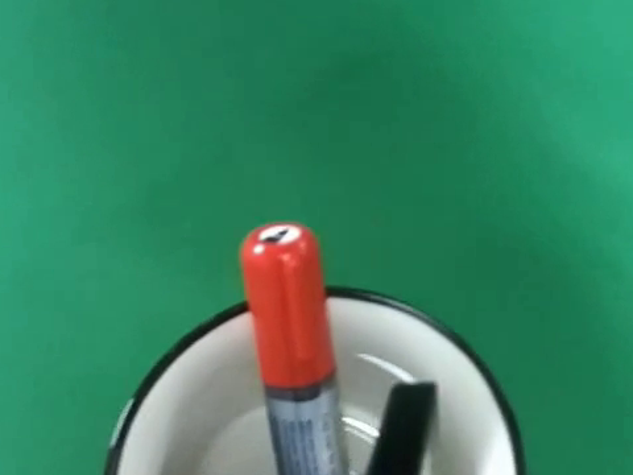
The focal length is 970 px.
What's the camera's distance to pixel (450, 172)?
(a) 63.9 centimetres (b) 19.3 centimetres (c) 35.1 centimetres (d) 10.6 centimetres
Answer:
(c) 35.1 centimetres
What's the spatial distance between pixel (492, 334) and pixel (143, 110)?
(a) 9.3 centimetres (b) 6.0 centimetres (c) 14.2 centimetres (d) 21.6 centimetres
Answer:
(c) 14.2 centimetres
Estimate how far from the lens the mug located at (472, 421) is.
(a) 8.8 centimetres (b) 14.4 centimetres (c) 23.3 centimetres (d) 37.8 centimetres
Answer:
(c) 23.3 centimetres
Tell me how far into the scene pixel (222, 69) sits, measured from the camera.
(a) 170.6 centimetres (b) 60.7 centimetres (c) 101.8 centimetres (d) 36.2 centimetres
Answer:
(d) 36.2 centimetres
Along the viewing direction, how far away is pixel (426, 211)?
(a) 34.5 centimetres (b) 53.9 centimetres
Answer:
(a) 34.5 centimetres
